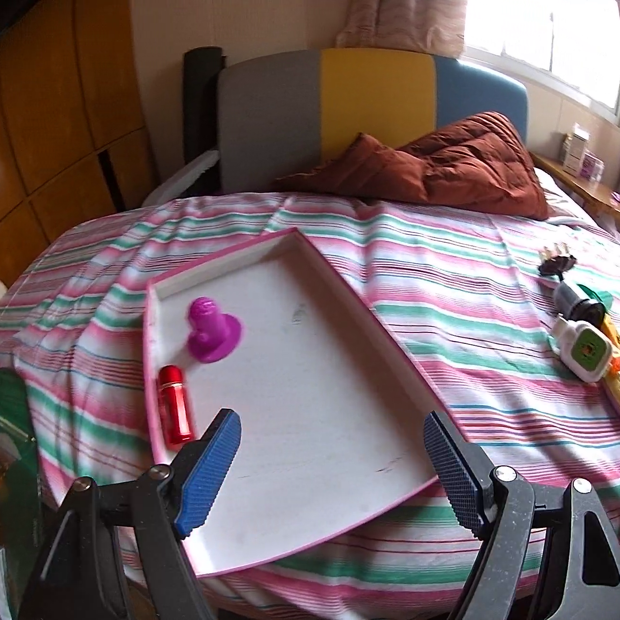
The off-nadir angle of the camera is 46 degrees.
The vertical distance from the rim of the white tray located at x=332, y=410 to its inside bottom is 2.3 cm.
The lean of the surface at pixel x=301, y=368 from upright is 89 degrees.
